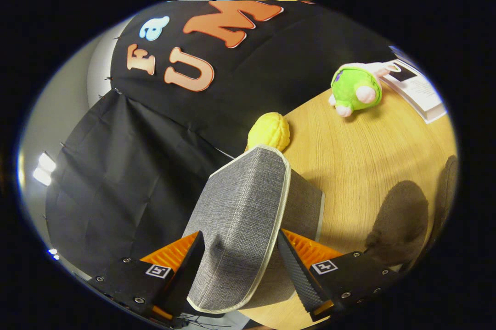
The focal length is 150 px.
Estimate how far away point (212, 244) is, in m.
0.150
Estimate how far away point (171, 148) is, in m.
0.957
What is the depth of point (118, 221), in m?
0.699
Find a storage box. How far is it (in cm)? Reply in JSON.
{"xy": [303, 201], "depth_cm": 20.9}
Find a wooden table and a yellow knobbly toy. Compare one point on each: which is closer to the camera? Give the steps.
Wooden table: at (368, 151), depth ≈ 20.8 cm
Yellow knobbly toy: at (267, 130), depth ≈ 42.6 cm
Comparison: 20.8 < 42.6
Answer: wooden table
